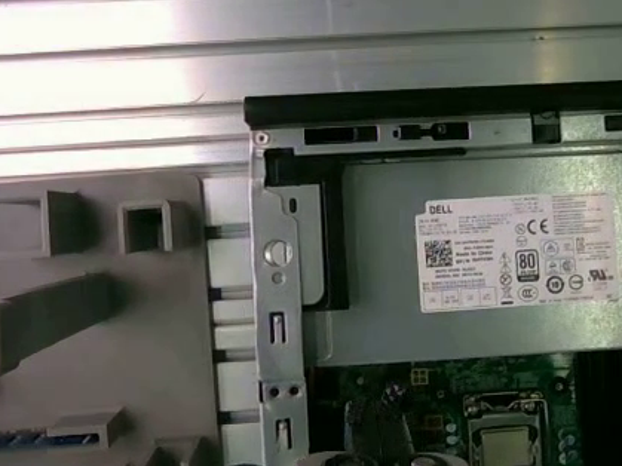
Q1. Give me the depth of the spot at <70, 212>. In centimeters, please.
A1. It's roughly 36.7 cm from the lens.

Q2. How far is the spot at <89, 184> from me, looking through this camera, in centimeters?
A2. 38.1 cm from the camera.

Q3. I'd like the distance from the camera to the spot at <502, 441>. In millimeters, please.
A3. Roughly 361 mm from the viewpoint.

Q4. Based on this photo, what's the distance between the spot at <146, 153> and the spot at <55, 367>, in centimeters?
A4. They're about 14.7 cm apart.

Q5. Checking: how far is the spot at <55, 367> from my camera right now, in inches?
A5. It's about 15.1 in away.

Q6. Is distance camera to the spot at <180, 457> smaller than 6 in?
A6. no

